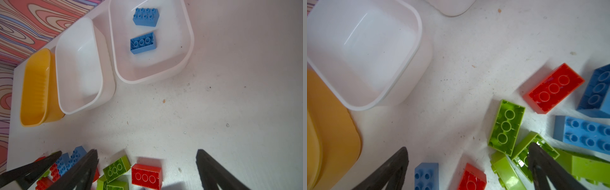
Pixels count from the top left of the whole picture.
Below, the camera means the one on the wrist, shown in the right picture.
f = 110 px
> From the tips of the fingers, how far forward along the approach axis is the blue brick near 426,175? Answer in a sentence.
Along the gripper's pointing direction, the blue brick near 426,175 lies ahead of the fingertips by 29 mm.
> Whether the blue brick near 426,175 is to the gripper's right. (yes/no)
No
